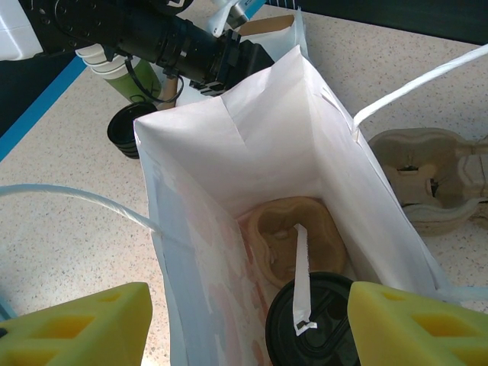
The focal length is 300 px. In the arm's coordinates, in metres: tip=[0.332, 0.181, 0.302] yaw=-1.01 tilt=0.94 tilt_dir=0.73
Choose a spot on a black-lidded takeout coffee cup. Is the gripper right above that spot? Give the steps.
Black-lidded takeout coffee cup: at (329, 329)
Where the gripper would land: (294, 318)
Gap right in the image ≈ 0.024 m
Gap up in the image ≈ -0.008 m
Image right, in the arm's axes = (cos(yaw), sin(yaw)) = (cos(-1.01), sin(-1.01)) = (0.532, -0.847)
Image up, in the arm's axes = (-sin(yaw), cos(yaw)) = (0.847, 0.532)
Move = gap right × image right + gap up × image up = 0.024 × (0.532, -0.847) + (-0.008) × (0.847, 0.532) = (0.006, -0.025) m
Target = tip + move = (0.332, 0.181) + (0.006, -0.025) = (0.338, 0.156) m
Distance to move = √(0.006² + (-0.025)²) = 0.026 m
Lined up (within 0.02 m)? 0.026 ≥ 0.02, so no
